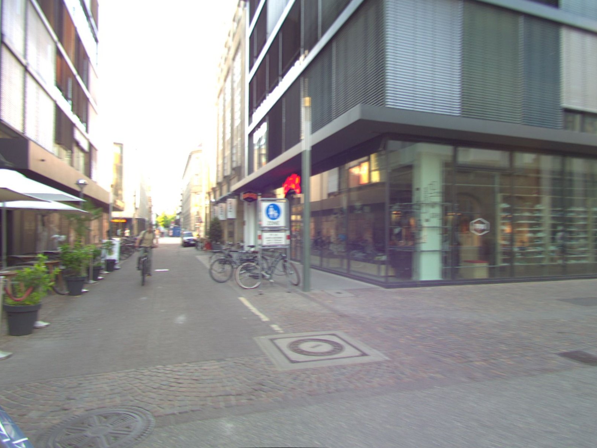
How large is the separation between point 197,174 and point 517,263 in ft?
239

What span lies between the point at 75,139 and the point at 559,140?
85.4 feet

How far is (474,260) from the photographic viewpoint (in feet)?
38.7

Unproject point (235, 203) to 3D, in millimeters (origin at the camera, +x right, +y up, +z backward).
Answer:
(-4659, 1463, -27389)

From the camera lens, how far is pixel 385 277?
940cm

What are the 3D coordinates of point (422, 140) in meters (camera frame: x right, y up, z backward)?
(3.33, 2.18, -10.08)

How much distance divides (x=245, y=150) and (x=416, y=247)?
1680cm

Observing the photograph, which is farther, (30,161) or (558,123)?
(30,161)

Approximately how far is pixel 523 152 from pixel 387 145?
13.5 feet

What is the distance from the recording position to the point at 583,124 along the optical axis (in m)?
13.2

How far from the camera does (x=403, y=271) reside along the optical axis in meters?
10.0

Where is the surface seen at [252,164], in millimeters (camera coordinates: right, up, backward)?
(-2943, 3707, -23602)

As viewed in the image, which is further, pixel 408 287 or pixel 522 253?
pixel 522 253

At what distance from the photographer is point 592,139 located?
35.3 ft

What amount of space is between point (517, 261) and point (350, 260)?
5483 mm

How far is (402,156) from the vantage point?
1108 cm

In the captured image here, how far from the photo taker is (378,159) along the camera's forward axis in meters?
12.3

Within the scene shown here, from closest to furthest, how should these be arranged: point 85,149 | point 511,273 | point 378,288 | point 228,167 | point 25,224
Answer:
1. point 378,288
2. point 511,273
3. point 25,224
4. point 85,149
5. point 228,167

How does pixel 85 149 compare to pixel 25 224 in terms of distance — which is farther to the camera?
pixel 85 149

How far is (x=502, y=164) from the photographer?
35.5ft

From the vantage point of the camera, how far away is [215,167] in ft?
141

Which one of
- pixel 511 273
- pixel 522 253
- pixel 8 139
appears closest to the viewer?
pixel 522 253

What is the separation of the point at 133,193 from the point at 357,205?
208 feet
